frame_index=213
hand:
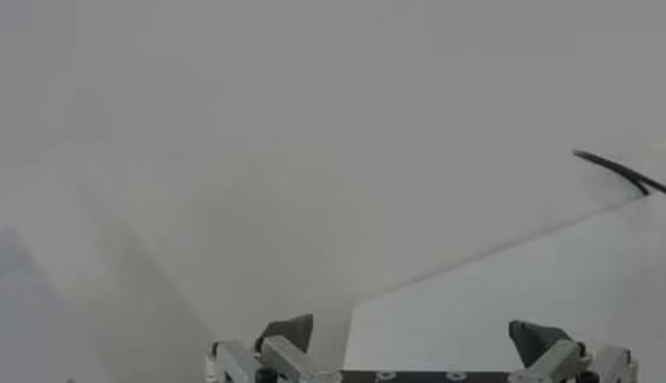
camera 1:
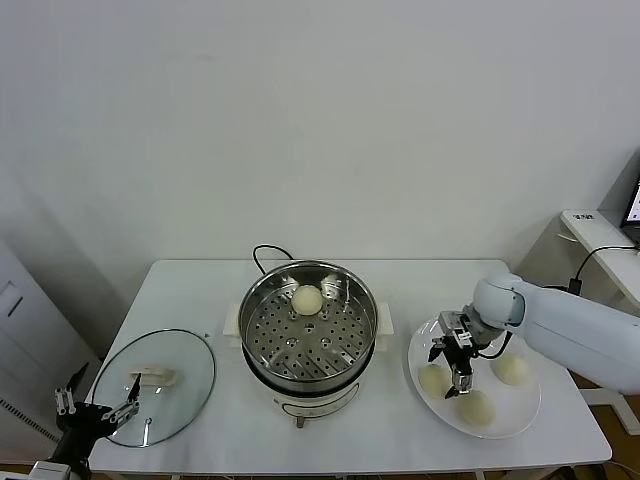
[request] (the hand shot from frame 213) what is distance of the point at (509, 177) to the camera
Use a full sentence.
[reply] The point at (509, 177) is at a depth of 65.6 cm.
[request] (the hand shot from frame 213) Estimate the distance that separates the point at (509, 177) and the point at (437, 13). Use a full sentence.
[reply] Between the point at (509, 177) and the point at (437, 13), the distance is 23.7 cm.
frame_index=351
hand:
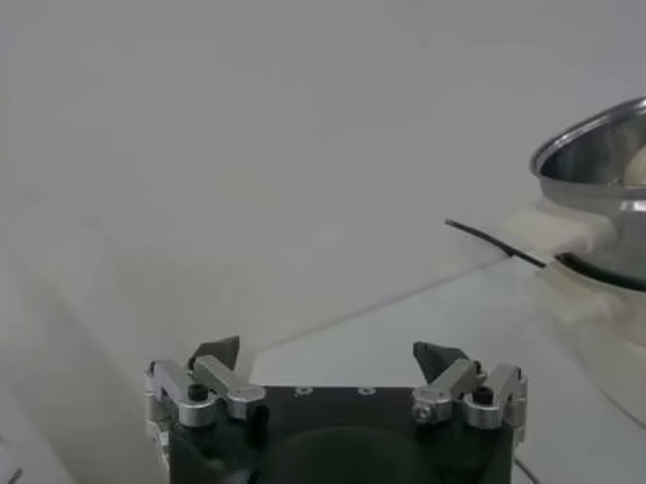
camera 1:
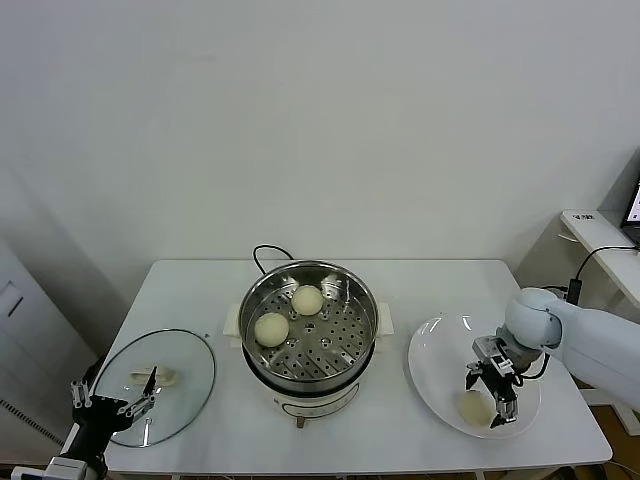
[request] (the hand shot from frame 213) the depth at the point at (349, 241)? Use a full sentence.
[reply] The point at (349, 241) appears at a camera distance of 70.7 cm.
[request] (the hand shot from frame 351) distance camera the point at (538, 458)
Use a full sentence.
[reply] The scene depth at the point at (538, 458) is 37.0 cm.
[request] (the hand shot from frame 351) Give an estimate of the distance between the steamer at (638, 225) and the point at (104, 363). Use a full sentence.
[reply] Between the steamer at (638, 225) and the point at (104, 363), the distance is 75.5 cm.
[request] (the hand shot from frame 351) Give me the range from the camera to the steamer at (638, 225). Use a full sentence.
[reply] The estimated depth of the steamer at (638, 225) from the camera is 28.0 cm.
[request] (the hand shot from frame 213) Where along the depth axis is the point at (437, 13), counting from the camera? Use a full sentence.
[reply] Looking through the camera, the point at (437, 13) is about 60.5 cm away.
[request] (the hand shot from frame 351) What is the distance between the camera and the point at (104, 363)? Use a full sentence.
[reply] The camera is separated from the point at (104, 363) by 72.0 cm.
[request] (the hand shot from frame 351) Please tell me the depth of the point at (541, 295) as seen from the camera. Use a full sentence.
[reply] The point at (541, 295) appears at a camera distance of 36.8 cm.
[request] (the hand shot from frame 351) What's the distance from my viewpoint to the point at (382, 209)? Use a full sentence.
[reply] The depth of the point at (382, 209) is 67.4 cm.
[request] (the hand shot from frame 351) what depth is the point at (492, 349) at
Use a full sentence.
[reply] The distance between the lens and the point at (492, 349) is 52.8 cm.
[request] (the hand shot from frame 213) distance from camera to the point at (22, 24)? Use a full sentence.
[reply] The distance between the lens and the point at (22, 24) is 66.9 cm.
